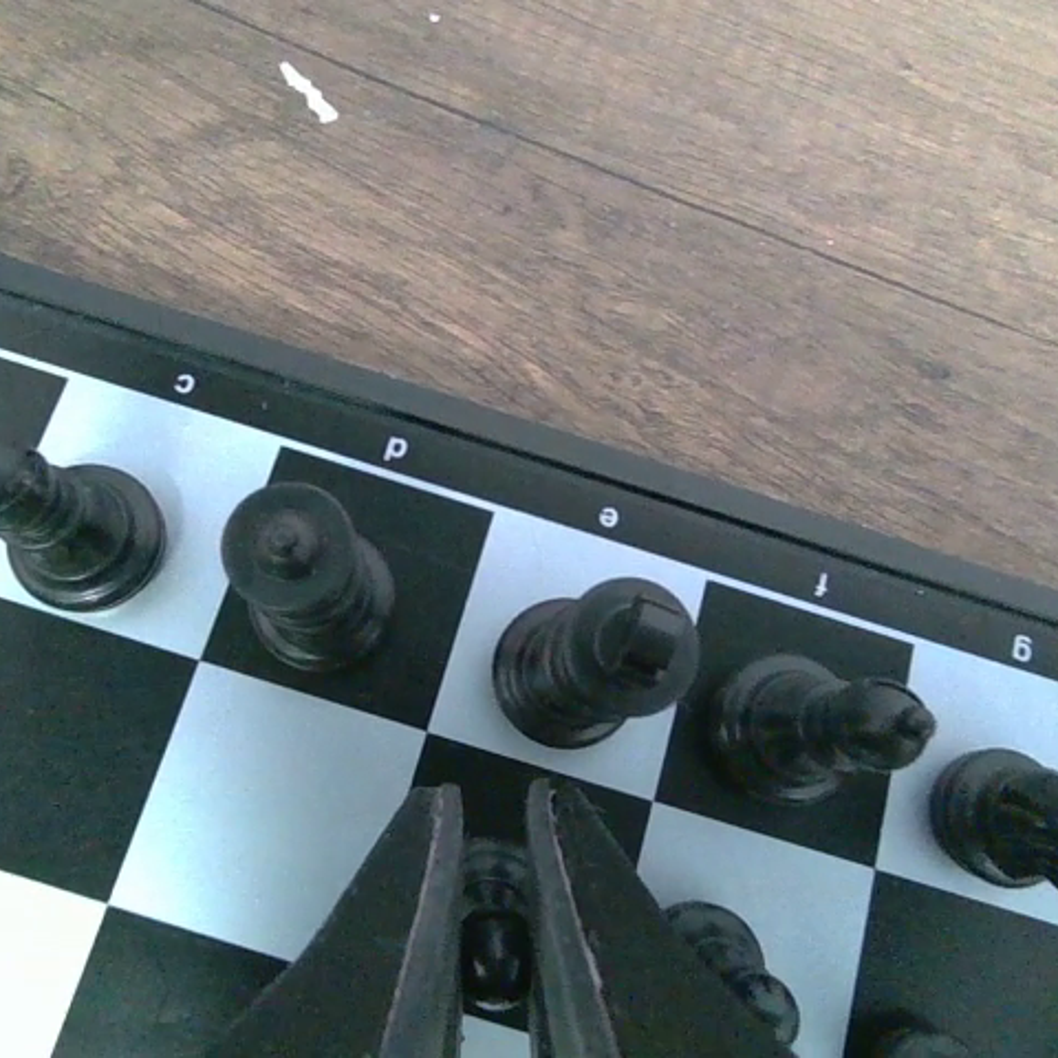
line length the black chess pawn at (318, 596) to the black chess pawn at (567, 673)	2.6 cm
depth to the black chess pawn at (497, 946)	8.7 cm
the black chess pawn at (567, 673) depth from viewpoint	8.5 cm
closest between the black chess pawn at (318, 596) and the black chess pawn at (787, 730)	the black chess pawn at (318, 596)
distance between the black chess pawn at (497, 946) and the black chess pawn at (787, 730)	4.2 cm
